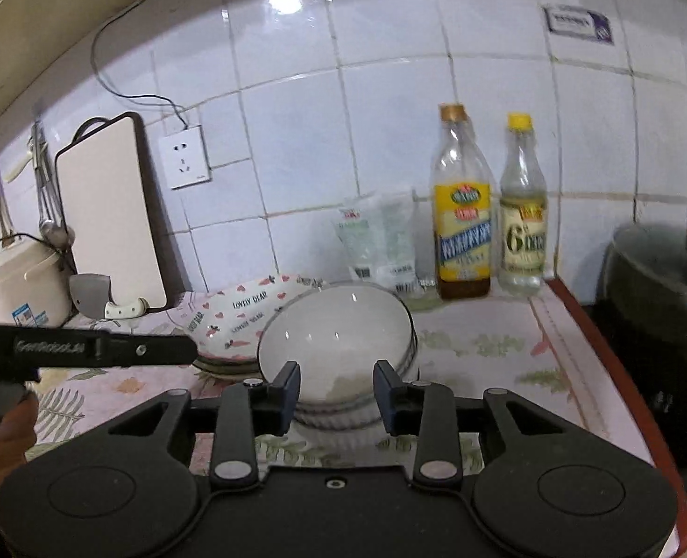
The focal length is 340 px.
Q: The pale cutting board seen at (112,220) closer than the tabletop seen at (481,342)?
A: No
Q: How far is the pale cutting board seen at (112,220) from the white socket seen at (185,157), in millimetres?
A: 199 mm
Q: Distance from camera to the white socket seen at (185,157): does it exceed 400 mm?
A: Yes
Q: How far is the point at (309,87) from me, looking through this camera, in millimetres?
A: 435 mm
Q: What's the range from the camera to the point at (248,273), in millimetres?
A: 595 mm
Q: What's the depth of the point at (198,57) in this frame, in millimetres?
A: 427 mm
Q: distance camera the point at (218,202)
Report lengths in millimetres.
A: 542 mm
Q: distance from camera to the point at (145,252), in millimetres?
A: 550 mm
